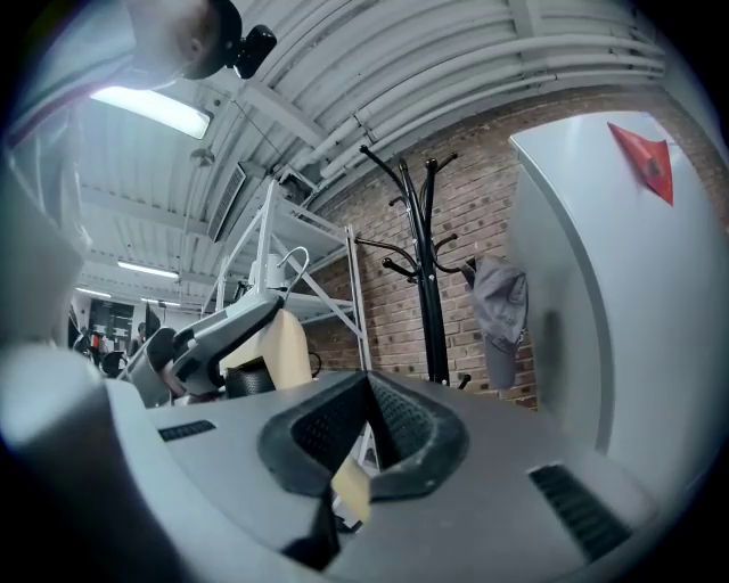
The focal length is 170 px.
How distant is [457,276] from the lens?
0.811m

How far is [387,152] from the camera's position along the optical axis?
1.161m

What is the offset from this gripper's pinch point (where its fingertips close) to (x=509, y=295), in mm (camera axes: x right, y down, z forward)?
(278, -42, 163)

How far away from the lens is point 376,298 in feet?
3.525

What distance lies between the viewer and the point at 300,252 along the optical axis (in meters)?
1.189

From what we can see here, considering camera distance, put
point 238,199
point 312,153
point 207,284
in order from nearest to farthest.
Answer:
point 312,153 → point 238,199 → point 207,284

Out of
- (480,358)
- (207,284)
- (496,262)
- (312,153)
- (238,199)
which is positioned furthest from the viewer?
(207,284)

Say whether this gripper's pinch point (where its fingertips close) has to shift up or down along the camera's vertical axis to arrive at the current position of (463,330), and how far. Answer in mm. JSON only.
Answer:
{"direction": "down", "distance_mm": 147}

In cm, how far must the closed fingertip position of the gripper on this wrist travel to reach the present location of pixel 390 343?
91.6

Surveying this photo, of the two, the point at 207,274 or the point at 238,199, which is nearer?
the point at 238,199

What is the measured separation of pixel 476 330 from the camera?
0.721 m

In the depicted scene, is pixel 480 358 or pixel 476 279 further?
pixel 480 358

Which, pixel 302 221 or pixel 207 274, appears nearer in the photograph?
pixel 302 221

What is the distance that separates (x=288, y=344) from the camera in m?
0.134

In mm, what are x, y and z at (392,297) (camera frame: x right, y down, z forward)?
(155, 49, 1008)

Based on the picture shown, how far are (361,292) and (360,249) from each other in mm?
309

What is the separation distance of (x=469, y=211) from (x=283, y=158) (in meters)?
1.685

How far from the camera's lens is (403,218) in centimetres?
103.7

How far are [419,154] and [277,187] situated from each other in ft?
3.265

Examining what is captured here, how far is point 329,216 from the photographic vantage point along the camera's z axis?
4.885 ft

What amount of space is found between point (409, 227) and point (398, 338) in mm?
672

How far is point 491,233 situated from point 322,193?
153.5 cm

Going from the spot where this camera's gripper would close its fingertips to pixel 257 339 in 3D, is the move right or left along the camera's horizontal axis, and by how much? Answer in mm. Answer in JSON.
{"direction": "left", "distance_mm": 94}

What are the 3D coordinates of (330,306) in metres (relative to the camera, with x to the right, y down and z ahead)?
(-0.179, 0.087, 0.852)

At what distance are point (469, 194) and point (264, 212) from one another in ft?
3.498

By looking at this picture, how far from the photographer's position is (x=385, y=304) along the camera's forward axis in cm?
102.9

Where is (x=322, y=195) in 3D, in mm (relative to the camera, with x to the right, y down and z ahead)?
(-442, -962, 1595)
